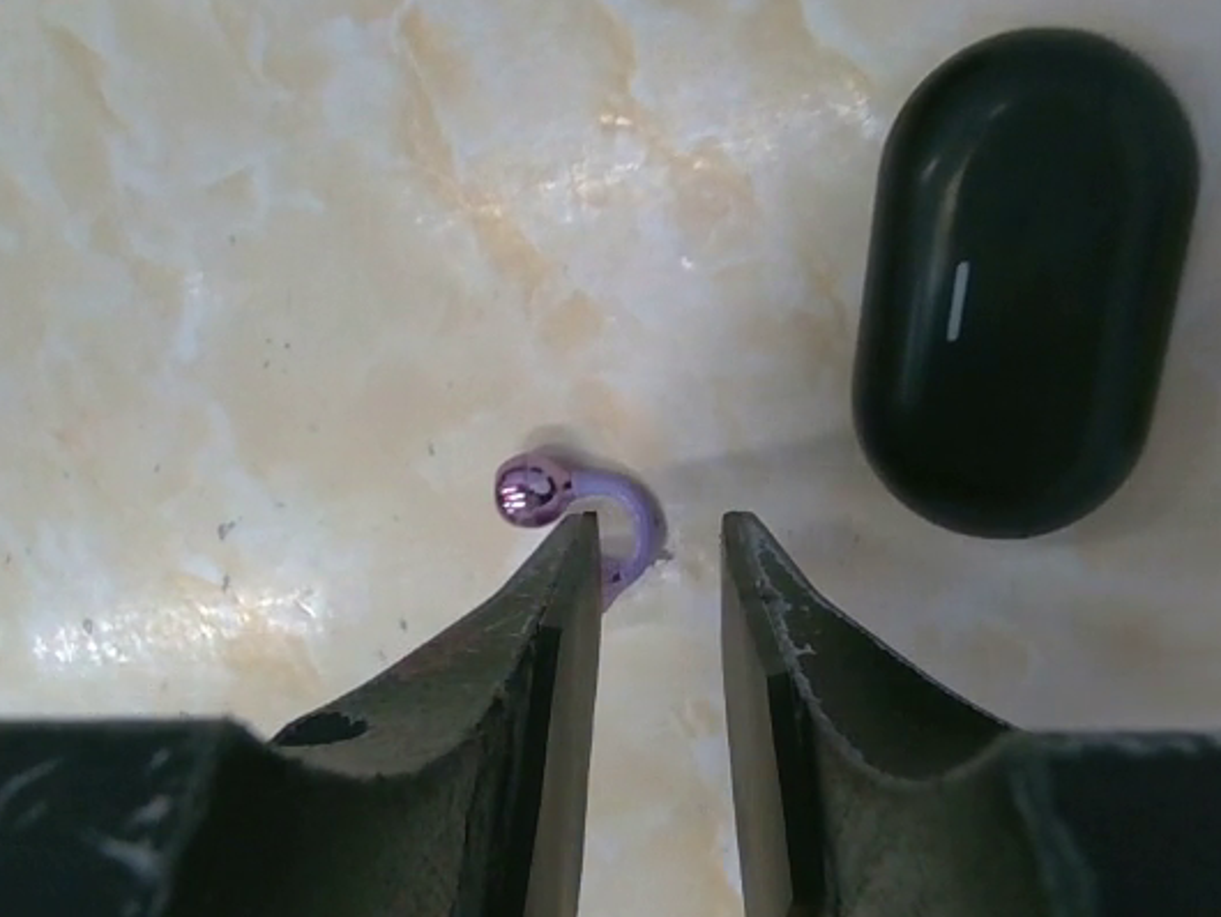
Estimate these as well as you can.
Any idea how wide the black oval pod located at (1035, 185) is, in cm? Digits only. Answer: 3.8
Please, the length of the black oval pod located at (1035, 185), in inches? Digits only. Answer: 2.6
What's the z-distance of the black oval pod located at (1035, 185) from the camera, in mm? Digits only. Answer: 119
